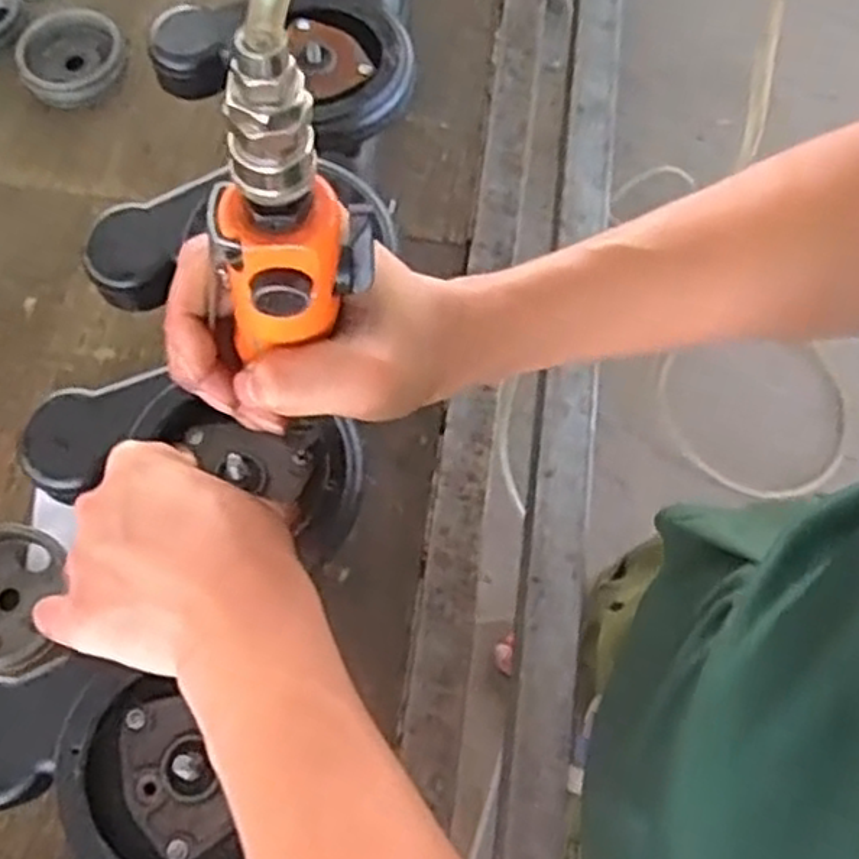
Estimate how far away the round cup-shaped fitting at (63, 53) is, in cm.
79.5
